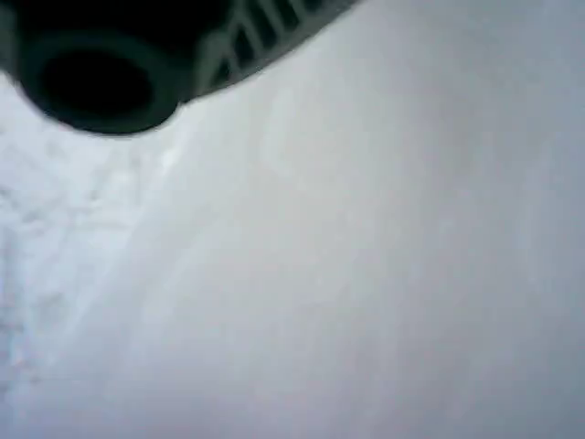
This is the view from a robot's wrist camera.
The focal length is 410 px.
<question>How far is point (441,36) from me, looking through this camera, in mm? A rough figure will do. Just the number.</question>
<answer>191</answer>
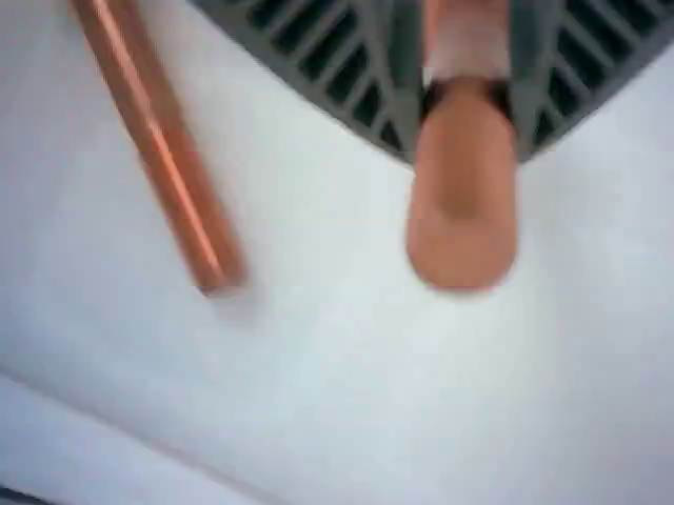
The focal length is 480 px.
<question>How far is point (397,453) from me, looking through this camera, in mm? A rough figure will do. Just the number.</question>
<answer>200</answer>
